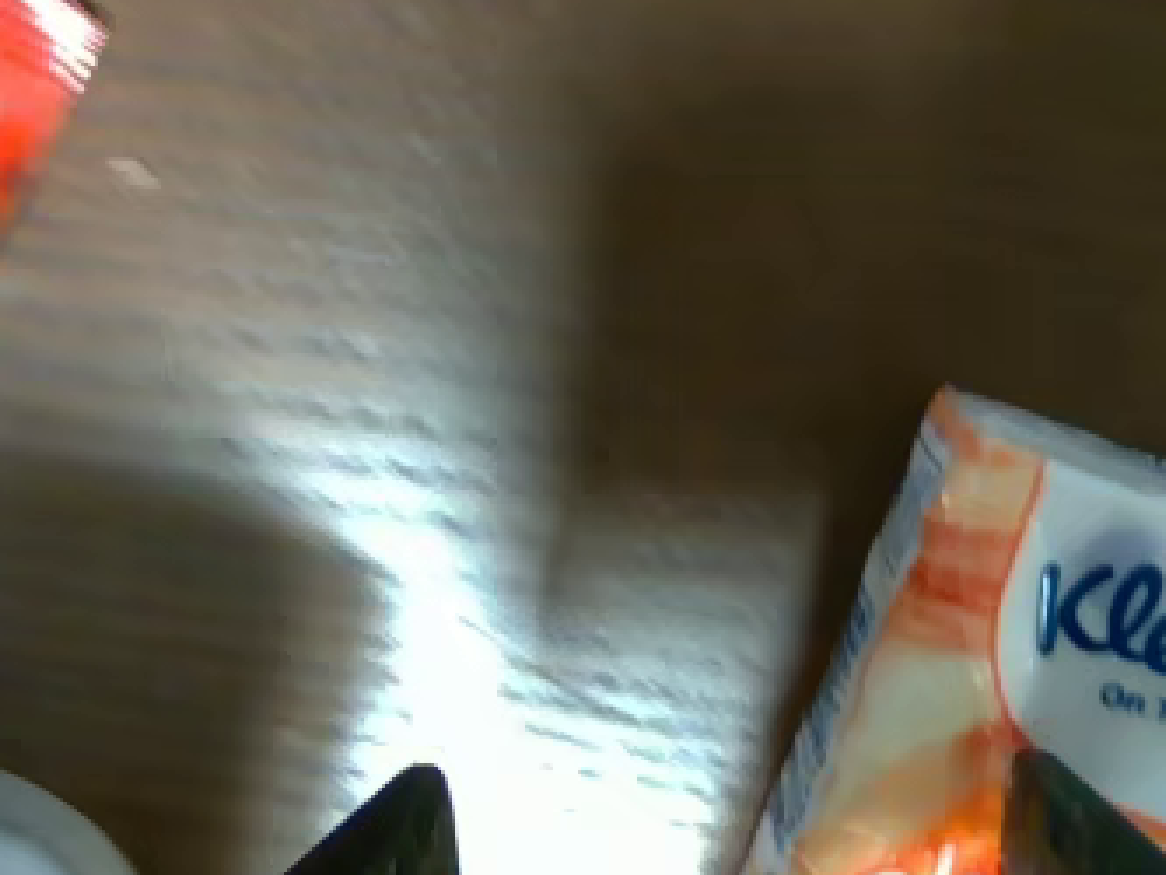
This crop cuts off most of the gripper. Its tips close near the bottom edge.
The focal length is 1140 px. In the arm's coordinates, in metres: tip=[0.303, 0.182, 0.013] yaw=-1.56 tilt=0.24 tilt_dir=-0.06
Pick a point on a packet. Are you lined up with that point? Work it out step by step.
Packet: pixel (1108, 621)
Where the gripper would land: (707, 736)
Error right in the image ≈ 0.033 m
Error up in the image ≈ 0.021 m
Image right, in the arm's axes = (cos(yaw), sin(yaw)) = (cos(-1.56), sin(-1.56)) = (0.011, -1.000)
Image up, in the arm's axes = (-sin(yaw), cos(yaw)) = (1.000, 0.011)
Move = error right × image right + error up × image up = 0.033 × (0.011, -1.000) + 0.021 × (1.000, 0.011) = (0.021, -0.033) m
Goal = tip + move = (0.303, 0.182) + (0.021, -0.033) = (0.324, 0.149) m
Length of the move = √(0.021² + (-0.033)²) = 0.039 m
Lined up (within 0.02 m)? 0.039 ≥ 0.02, so no
